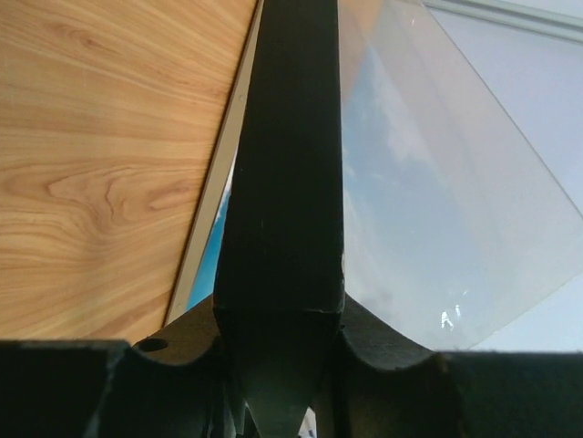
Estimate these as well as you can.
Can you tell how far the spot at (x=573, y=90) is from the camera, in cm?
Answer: 70.1
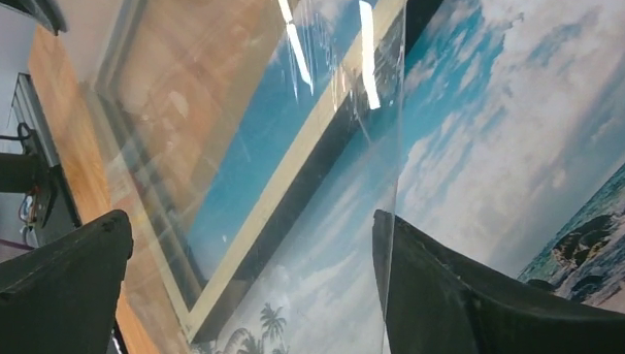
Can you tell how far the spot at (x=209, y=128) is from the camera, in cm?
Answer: 33.6
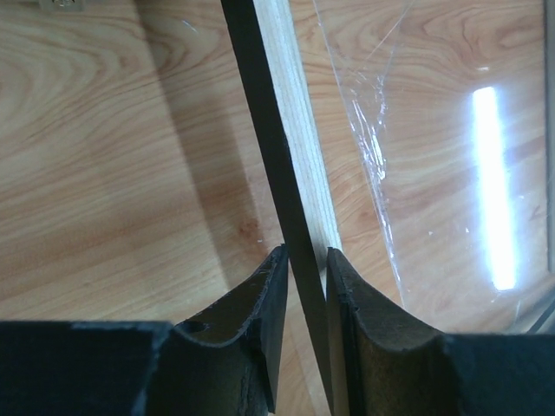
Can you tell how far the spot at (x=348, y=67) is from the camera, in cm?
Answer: 21.2
